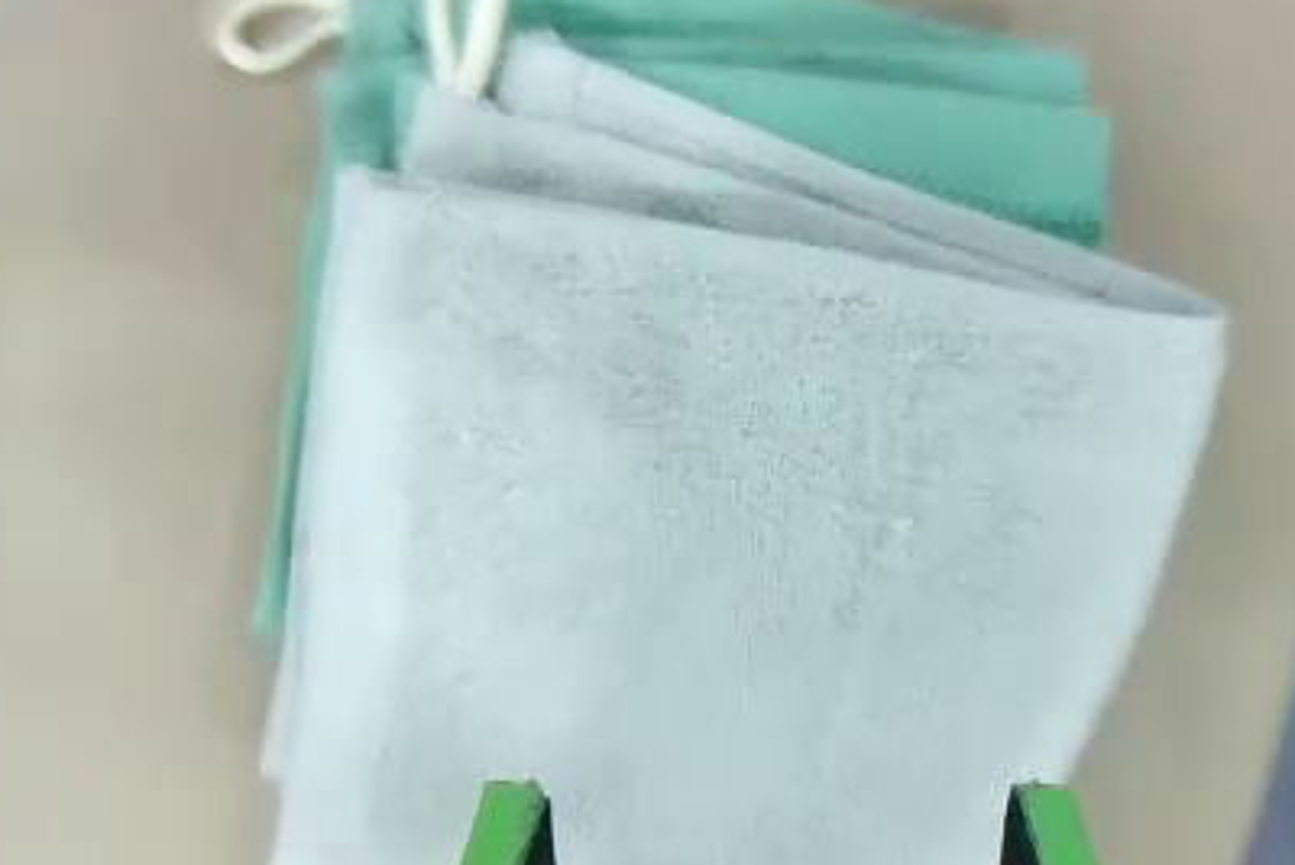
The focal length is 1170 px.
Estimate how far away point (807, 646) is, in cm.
24.8
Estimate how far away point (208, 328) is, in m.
0.258
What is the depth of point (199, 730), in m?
0.285
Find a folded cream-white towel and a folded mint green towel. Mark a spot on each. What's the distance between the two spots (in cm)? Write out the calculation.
Folded cream-white towel: at (723, 558), depth ≈ 24.3 cm
Folded mint green towel: at (817, 72), depth ≈ 22.9 cm
Difference in the image plane ≈ 10.1 cm
Depth difference = 24.3 - 22.9 = 1.4 cm
Total distance = sqrt(difference in the image plane^2 + depth difference^2) = sqrt(10.1^2 + 1.4^2) = 10.2 cm
